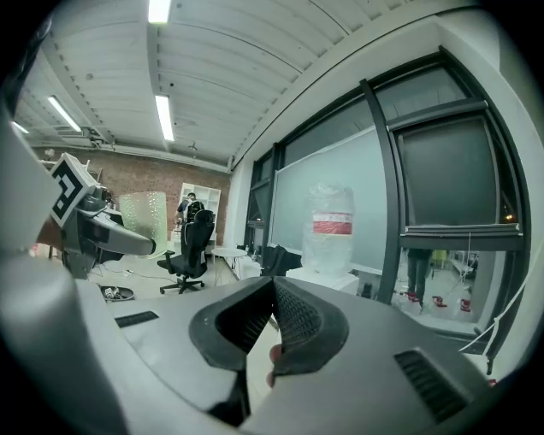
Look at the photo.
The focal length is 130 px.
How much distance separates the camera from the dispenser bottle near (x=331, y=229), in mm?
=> 560
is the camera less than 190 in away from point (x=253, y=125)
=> yes
